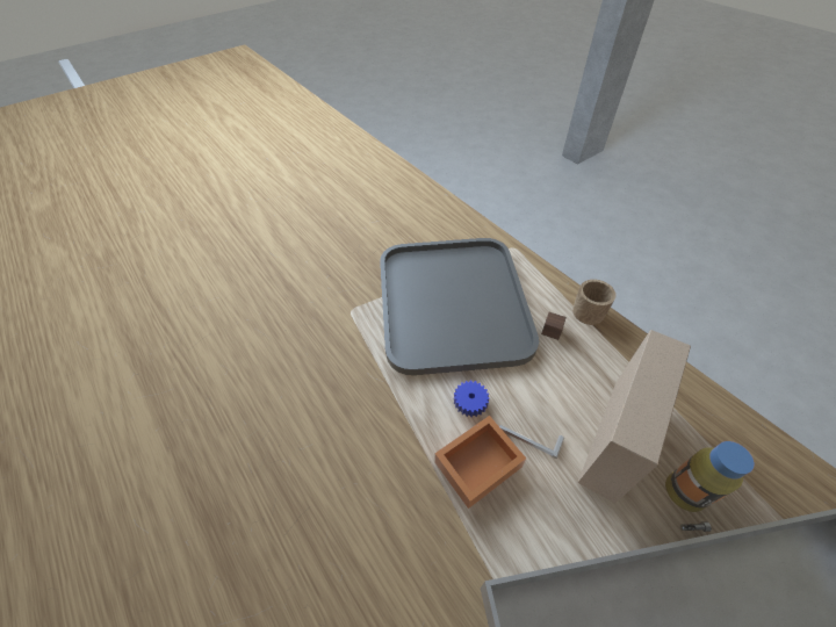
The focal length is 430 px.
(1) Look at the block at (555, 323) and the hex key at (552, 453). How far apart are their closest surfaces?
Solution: 0.14 metres.
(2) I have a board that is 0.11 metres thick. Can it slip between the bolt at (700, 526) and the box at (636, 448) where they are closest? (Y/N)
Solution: N.
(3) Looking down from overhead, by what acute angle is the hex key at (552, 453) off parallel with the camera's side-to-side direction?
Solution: 30°.
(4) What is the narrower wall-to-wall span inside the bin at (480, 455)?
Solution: 0.05 metres.
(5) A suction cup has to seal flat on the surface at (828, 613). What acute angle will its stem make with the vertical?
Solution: 0°.
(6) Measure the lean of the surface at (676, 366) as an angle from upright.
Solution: 90°.
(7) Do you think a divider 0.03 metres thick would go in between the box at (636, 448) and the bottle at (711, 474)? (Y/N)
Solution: Y.
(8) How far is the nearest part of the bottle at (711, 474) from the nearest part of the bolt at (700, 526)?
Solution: 0.01 metres.
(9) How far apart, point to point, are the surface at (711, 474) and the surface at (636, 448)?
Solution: 0.09 metres.
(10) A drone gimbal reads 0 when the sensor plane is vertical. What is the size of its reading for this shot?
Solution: 50°.
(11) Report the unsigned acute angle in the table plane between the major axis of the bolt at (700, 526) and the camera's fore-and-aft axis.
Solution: 89°.
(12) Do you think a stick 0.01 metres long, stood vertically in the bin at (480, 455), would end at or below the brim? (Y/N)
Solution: Y.
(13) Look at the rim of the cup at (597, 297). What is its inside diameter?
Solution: 0.04 metres.
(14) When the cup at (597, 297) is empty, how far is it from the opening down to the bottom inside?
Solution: 0.04 metres.
